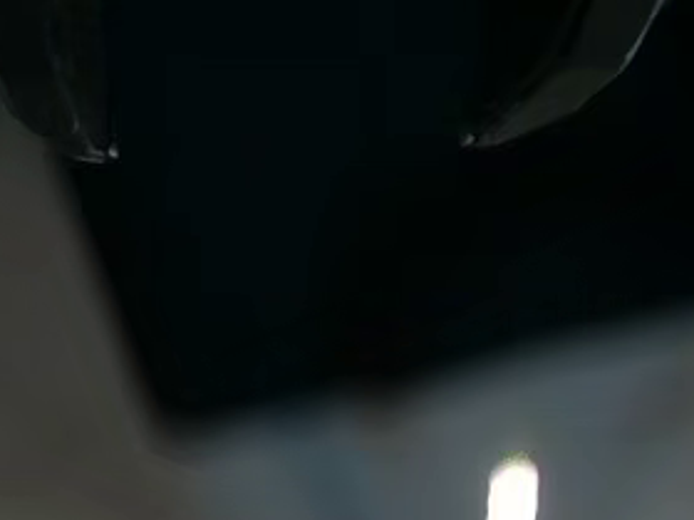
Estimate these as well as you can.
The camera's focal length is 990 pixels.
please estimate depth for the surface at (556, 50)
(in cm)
9.1 cm

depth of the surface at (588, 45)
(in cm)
8.9 cm

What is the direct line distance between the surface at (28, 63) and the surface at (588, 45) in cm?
4.9 cm

